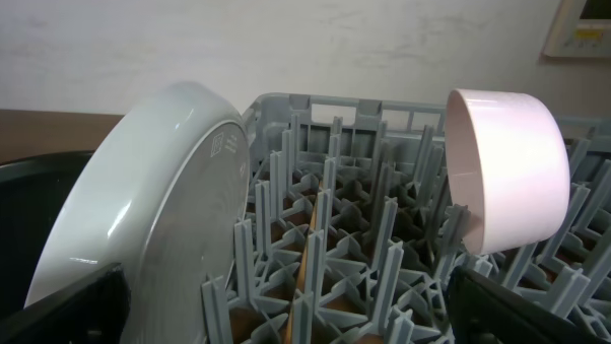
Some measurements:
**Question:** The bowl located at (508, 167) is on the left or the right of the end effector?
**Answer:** Right

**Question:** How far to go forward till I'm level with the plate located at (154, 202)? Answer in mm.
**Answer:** About 17 mm

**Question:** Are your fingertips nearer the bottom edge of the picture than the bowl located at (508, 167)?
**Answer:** Yes

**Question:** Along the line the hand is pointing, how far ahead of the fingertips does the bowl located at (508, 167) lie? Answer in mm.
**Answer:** About 99 mm

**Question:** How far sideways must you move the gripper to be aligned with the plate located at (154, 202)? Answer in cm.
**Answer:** 4.1 cm left

